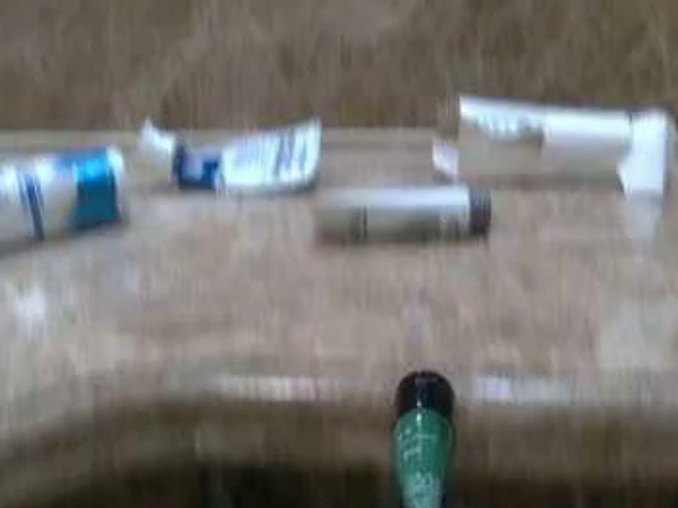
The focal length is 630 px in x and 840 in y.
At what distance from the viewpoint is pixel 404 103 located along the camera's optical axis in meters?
0.626

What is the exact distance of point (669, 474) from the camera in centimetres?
25.8

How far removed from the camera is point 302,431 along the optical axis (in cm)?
28.8

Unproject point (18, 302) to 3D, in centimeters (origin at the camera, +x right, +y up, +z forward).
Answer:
(-18.4, -2.2, 37.6)

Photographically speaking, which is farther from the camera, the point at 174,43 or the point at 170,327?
the point at 174,43

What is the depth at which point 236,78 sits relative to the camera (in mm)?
657

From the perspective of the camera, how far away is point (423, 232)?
0.406 metres

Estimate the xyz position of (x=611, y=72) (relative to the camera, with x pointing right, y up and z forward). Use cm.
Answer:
(25.4, 12.7, 57.6)

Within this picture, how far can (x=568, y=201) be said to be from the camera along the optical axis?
1.489 feet

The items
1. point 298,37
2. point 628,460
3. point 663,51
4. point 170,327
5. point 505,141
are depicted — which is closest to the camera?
point 628,460

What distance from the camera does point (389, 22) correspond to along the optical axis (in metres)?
0.611

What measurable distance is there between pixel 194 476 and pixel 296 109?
39.1 centimetres

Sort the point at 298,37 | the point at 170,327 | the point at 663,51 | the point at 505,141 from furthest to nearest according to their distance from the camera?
the point at 298,37, the point at 663,51, the point at 505,141, the point at 170,327

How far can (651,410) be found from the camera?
0.835 ft

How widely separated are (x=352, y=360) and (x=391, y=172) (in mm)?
257

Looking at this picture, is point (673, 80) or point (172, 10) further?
point (172, 10)

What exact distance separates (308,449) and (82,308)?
0.156m

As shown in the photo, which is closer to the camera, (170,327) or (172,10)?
(170,327)

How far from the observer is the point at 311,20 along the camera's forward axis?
62.7cm

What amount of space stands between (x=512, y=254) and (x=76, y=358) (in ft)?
0.819

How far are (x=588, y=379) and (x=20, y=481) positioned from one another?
25.3 centimetres

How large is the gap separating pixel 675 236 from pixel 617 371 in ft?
0.510

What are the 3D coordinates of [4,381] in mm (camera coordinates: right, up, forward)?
(-157, -46, 304)
